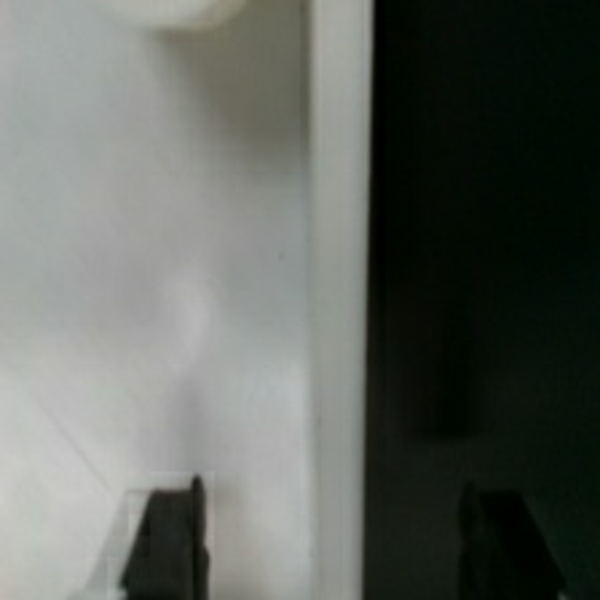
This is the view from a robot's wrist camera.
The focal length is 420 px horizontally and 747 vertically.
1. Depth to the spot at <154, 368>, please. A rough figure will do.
9 cm
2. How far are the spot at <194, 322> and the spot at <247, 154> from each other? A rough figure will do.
2 cm
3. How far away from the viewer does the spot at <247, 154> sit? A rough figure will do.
8 cm
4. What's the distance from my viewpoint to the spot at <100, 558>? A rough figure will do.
9 cm
